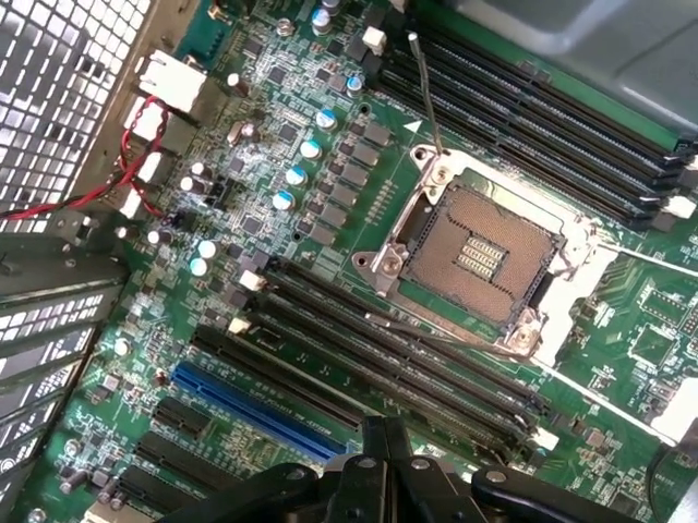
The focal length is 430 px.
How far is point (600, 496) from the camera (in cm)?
20.7
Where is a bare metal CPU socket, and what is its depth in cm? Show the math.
Location: (481, 256)
Endpoints: (425, 227), (537, 286)
Span in pixels = √((537 − 425)² + (286 − 227)²) = 127 px
True span ≈ 5.9 cm
Depth = focal length × true span / span in pixels = 430 × 5.9 / 127 = 20.0 cm
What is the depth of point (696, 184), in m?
0.178
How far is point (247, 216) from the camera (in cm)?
20.4
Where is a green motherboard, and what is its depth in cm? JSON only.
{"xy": [628, 353], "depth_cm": 20.1}
